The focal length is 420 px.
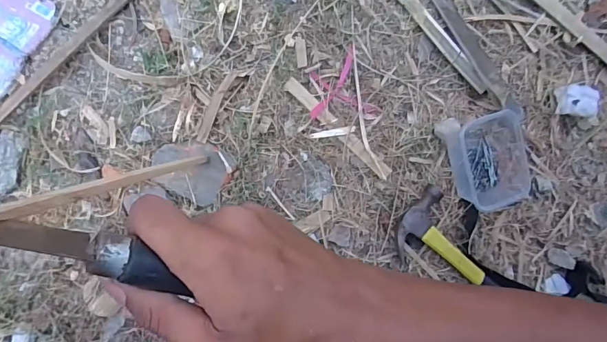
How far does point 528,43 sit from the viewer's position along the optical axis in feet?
1.721

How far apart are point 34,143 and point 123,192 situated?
0.411 feet

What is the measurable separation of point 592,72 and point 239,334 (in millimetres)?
566

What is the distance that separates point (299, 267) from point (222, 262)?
0.138 feet

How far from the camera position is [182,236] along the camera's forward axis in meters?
0.189

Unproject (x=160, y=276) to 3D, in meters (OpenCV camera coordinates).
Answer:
(-0.066, 0.048, 0.191)

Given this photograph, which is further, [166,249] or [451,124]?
[451,124]

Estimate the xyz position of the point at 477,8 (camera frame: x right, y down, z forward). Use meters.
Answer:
(0.222, -0.207, 0.530)

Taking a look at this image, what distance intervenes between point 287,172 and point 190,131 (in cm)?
12.9

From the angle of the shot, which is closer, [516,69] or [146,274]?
[146,274]

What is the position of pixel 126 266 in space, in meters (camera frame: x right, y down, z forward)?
(-0.079, 0.042, 0.185)

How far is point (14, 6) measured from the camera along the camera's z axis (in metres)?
0.524

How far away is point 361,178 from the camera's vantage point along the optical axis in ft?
1.697

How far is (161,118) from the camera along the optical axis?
52.6 centimetres

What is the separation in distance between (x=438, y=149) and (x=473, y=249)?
0.448ft

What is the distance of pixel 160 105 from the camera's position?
0.524 metres

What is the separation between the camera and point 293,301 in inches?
7.92

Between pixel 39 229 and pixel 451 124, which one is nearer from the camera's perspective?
pixel 39 229

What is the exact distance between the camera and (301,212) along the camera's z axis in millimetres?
519

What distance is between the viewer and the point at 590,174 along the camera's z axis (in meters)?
0.536

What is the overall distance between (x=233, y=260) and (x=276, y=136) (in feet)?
1.115
